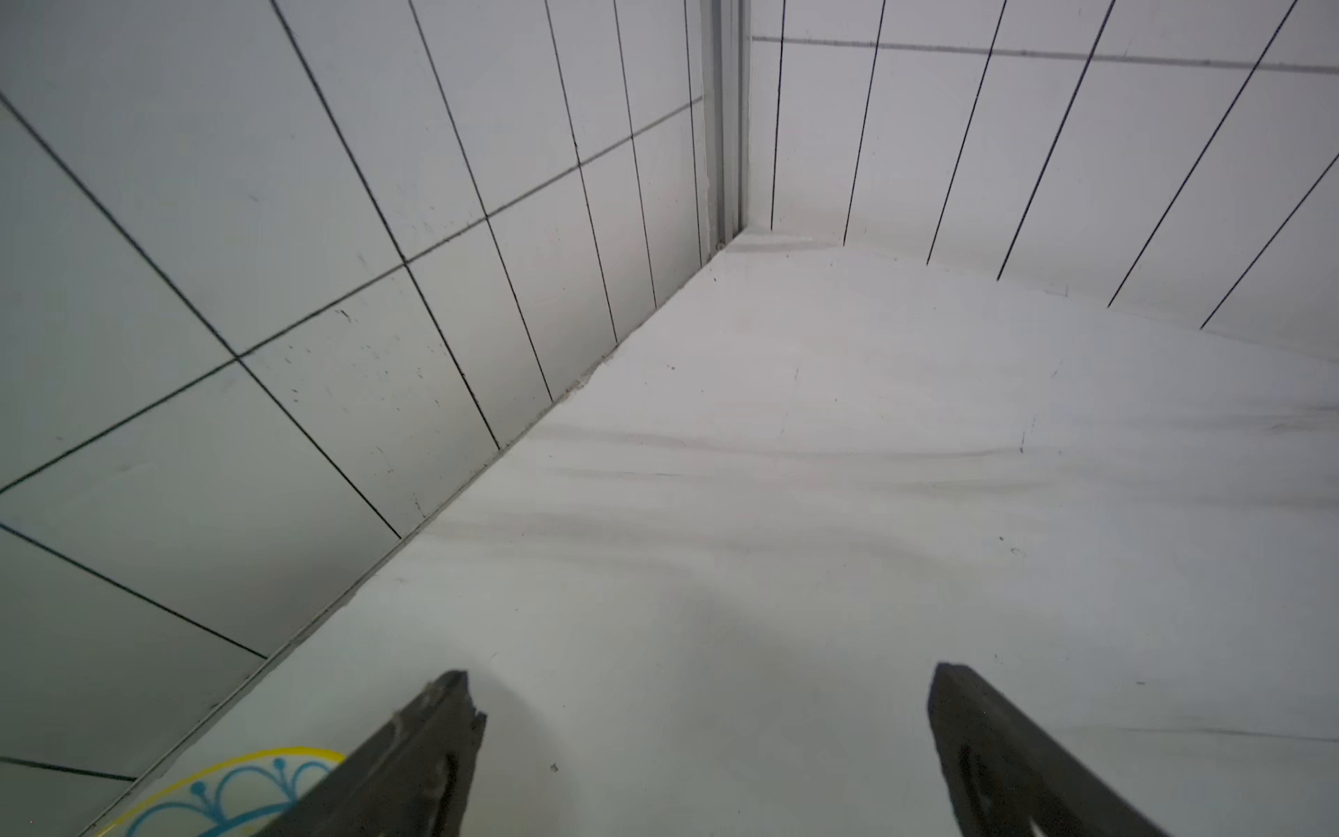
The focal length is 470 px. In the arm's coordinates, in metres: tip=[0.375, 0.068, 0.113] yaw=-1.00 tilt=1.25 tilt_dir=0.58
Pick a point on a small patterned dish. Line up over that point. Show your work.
Small patterned dish: pixel (230, 800)
Going straight down, the gripper lands at: (692, 783)
Error right in the picture: about -0.166 m
Error up in the picture: about -0.004 m
Picture right, in the arm's axes = (cos(yaw), sin(yaw)) = (cos(-1.00), sin(-1.00)) = (0.540, -0.841)
Picture up, in the arm's axes = (-sin(yaw), cos(yaw)) = (0.841, 0.540)
Move = error right * picture right + error up * picture up = -0.166 * (0.540, -0.841) + (-0.004) * (0.841, 0.540) = (-0.093, 0.137) m
Target = tip + move = (0.375, 0.068) + (-0.093, 0.137) = (0.282, 0.205) m
Distance to move = sqrt((-0.093)^2 + 0.137^2) = 0.166 m
Lined up to begin with (within 0.02 m)? 0.166 >= 0.02, so no
